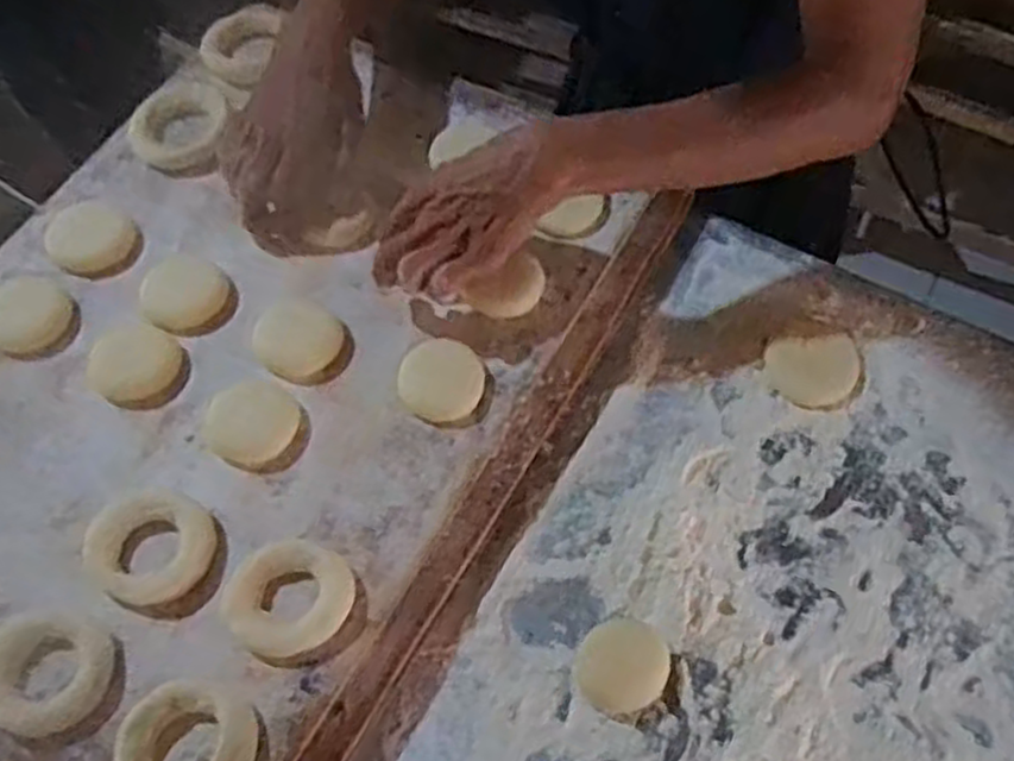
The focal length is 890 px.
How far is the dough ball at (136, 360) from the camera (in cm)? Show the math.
Endpoints: (85, 365), (186, 365)
Real span ~ 7.0 cm
Span in pixels = 186 - 85 = 101 px
Distance = focal length * real span / span in pixels = 890 * 7.0 / 101 = 61.7 cm
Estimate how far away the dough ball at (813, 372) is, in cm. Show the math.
Endpoints: (762, 372), (864, 372)
Real span ~ 7.4 cm
Span in pixels = 864 - 762 = 102 px
Distance = focal length * real span / span in pixels = 890 * 7.4 / 102 = 64.6 cm
